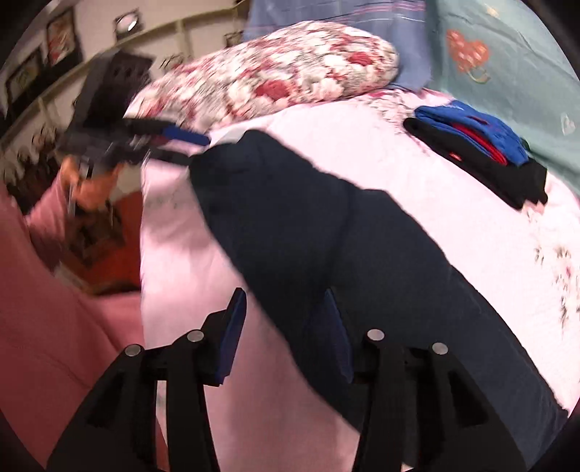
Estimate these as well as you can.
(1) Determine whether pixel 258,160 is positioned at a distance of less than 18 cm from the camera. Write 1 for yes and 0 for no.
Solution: 0
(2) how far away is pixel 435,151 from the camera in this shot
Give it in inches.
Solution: Roughly 12.4 in.
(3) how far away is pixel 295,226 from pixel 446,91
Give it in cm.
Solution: Roughly 70.6 cm.
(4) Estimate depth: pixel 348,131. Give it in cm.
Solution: Roughly 38.2 cm.
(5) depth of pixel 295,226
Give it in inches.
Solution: Roughly 8.4 in.
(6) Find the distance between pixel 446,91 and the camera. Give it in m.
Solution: Roughly 0.449 m.
